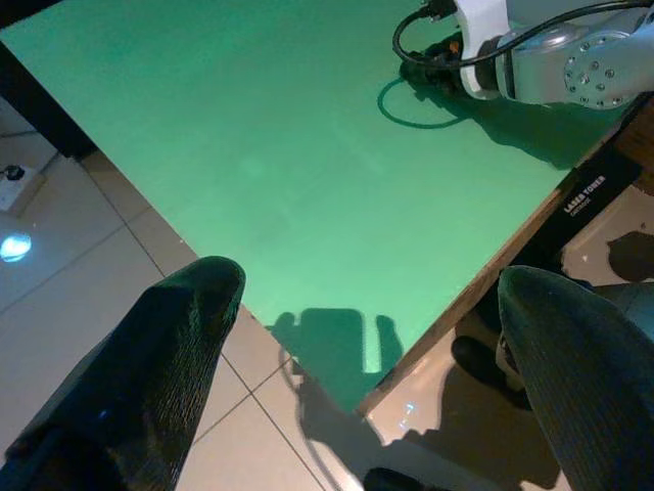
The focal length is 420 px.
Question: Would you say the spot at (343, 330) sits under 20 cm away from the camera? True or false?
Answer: false

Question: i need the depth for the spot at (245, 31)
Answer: 48.2 cm

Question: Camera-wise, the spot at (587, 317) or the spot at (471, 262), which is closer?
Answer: the spot at (587, 317)

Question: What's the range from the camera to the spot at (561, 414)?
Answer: 7.5 cm

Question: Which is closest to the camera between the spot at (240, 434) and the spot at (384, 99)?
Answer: the spot at (384, 99)

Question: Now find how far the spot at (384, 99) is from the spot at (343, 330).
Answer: 24.5 cm

